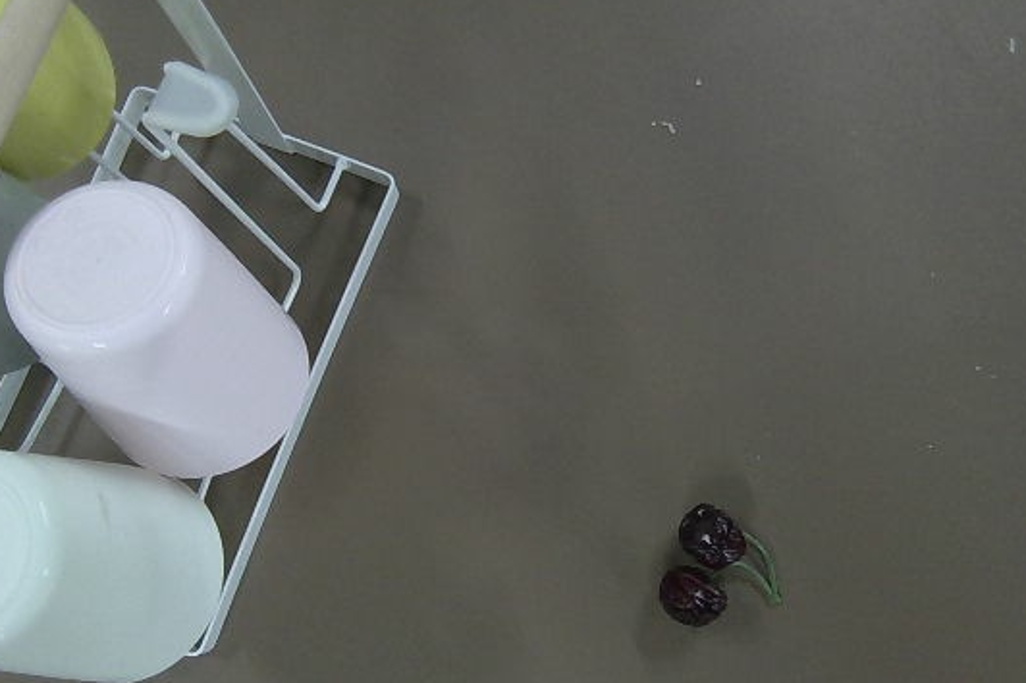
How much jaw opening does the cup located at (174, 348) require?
approximately 6.1 cm

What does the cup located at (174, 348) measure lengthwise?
approximately 9.8 cm

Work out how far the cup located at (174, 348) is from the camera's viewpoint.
approximately 25.1 cm

